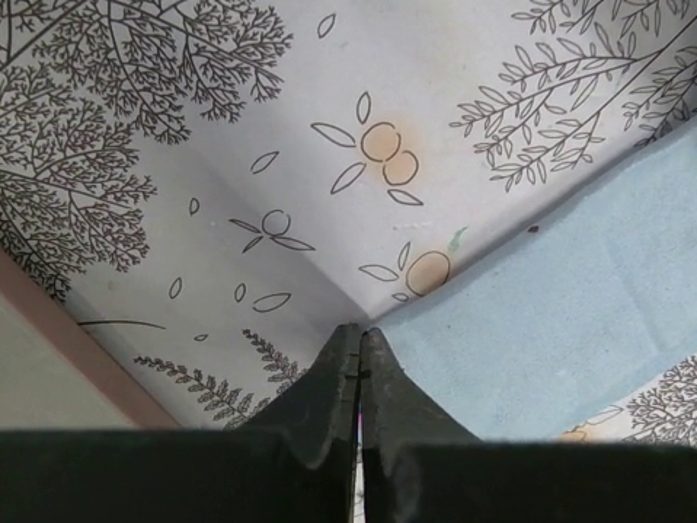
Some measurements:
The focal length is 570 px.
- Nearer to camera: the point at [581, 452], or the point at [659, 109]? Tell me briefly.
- The point at [581, 452] is nearer the lens.
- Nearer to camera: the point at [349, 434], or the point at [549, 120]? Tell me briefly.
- The point at [349, 434] is nearer the lens.
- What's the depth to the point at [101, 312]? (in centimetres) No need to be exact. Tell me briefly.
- 14 cm or so.
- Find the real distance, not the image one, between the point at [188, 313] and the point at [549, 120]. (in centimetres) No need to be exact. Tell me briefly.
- Roughly 10 cm in a straight line.
